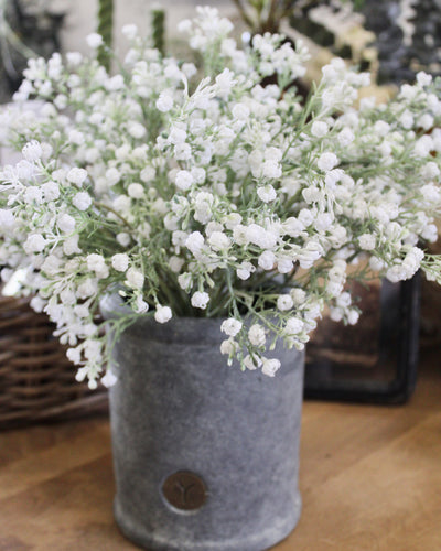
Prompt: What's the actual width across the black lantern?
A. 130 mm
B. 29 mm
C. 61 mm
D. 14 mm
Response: A. 130 mm

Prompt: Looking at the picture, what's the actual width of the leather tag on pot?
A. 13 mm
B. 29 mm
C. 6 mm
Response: B. 29 mm

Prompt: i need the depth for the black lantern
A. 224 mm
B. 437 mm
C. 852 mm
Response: C. 852 mm

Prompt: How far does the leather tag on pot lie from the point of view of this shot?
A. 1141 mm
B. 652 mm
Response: B. 652 mm

